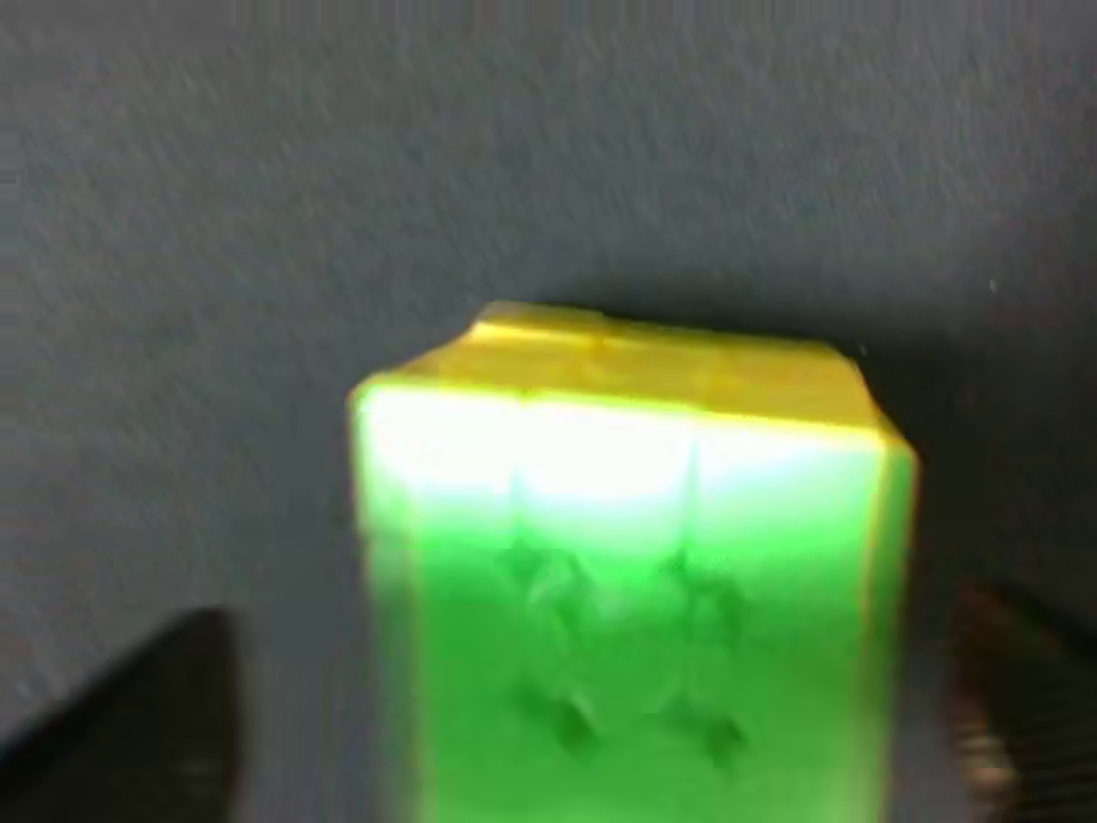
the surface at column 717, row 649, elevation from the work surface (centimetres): 5.8
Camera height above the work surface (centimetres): 16.5
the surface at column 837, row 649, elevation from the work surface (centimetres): 5.8
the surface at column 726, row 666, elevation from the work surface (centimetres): 5.8
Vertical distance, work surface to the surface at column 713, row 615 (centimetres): 5.8
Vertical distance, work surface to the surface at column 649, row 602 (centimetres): 5.8
